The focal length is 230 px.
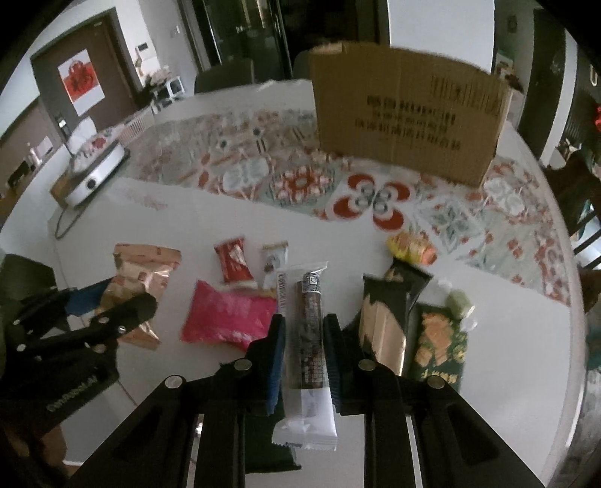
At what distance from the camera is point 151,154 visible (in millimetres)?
449

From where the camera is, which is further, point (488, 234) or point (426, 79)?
point (488, 234)

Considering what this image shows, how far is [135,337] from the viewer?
13.4 cm

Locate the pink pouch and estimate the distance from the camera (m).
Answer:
[229,317], 0.163 m

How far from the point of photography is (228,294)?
0.175 m

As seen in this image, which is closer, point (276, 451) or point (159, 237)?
point (276, 451)

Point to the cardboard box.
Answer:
(409, 113)

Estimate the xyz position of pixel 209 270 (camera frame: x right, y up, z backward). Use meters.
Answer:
(-0.094, -0.011, -0.219)

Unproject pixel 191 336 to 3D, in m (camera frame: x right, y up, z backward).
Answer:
(-0.090, -0.063, -0.162)

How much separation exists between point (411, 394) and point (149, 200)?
41.8 cm

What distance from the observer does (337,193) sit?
252mm

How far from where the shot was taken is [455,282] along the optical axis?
175mm

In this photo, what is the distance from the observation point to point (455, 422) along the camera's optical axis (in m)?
0.044

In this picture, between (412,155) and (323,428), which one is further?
(412,155)

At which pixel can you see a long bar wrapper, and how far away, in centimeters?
(306,338), 11.2 centimeters

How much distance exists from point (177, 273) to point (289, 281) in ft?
0.514

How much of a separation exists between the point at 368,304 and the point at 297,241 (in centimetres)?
9.6

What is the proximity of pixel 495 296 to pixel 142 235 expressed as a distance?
428 millimetres

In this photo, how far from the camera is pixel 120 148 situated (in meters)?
0.457

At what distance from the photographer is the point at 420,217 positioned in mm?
219
